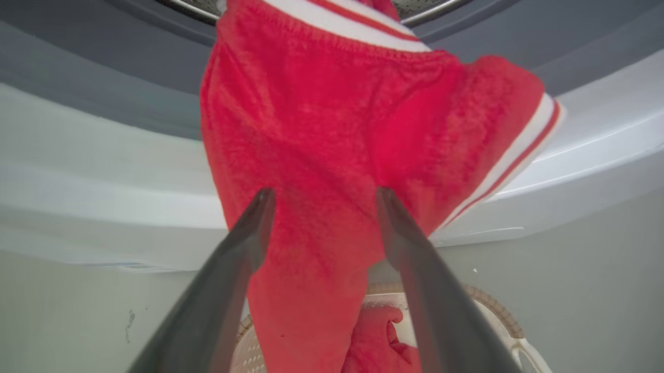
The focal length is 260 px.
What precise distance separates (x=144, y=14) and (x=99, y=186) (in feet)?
0.349

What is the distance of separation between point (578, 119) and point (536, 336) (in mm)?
395

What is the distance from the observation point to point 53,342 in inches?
14.42

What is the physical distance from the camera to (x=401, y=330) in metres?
0.296

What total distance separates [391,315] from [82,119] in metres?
0.324

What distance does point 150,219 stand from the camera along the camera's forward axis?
17.6 cm

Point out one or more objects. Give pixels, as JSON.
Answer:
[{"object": "clothes", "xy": [321, 130]}]

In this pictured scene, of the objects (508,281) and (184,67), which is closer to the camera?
(184,67)

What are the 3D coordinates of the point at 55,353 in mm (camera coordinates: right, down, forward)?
(-420, 267, 359)

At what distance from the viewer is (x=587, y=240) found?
1.418 feet

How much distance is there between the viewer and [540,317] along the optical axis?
379 mm

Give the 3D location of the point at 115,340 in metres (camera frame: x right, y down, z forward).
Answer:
(-0.322, 0.242, 0.367)

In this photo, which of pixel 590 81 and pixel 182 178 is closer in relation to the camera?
pixel 590 81

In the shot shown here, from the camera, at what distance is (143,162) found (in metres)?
0.155

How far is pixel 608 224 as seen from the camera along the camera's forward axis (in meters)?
0.444

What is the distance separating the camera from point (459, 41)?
15.6 centimetres

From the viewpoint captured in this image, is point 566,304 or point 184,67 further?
point 566,304

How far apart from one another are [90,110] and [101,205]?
0.246 feet
